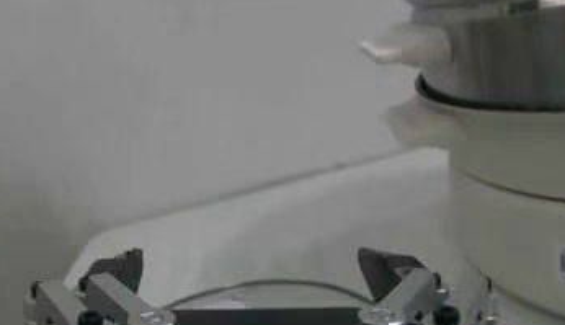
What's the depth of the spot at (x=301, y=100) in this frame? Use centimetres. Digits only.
70.0
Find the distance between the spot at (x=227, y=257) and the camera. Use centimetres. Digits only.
56.5
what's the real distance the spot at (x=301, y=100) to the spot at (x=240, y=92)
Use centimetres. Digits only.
7.9
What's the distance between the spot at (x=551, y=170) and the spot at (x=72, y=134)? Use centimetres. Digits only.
58.0
